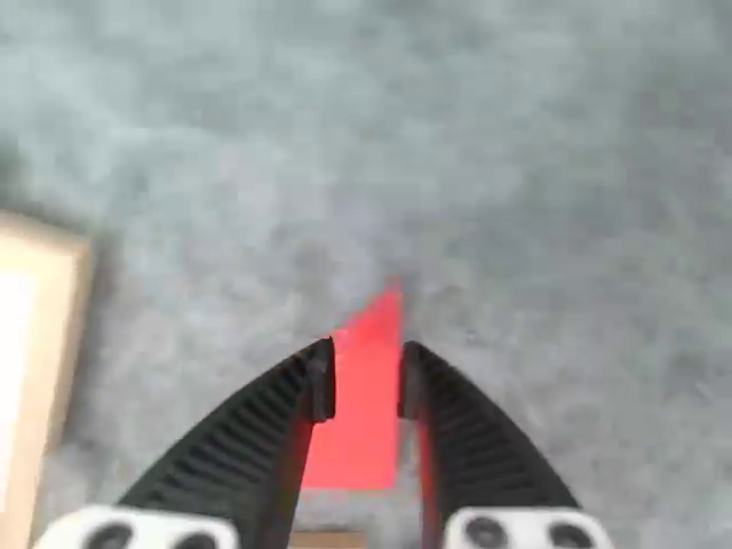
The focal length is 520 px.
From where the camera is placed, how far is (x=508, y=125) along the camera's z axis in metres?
0.12

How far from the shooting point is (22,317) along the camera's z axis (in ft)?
0.46

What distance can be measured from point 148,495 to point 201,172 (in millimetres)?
76

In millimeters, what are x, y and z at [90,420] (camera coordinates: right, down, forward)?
(-82, 46, 158)

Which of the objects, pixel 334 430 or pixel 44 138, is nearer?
pixel 44 138

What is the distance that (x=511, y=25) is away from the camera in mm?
115

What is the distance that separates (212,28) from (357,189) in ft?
0.16

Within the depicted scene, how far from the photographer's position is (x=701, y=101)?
0.398ft

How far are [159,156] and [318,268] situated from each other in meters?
0.05

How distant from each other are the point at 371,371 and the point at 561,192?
69 millimetres

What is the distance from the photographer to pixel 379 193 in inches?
5.15

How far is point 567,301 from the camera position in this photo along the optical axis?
0.469ft

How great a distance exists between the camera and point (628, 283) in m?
0.14

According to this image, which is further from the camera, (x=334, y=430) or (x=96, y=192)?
(x=334, y=430)

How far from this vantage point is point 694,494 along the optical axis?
17.2 centimetres

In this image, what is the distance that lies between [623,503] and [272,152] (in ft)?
0.52

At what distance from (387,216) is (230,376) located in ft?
0.22

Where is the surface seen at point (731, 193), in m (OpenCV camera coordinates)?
(0.093, -0.019, 0.130)

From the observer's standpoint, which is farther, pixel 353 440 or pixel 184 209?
pixel 353 440

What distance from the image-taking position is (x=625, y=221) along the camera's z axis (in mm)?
134

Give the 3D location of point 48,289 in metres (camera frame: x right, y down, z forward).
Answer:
(-0.079, 0.005, 0.132)
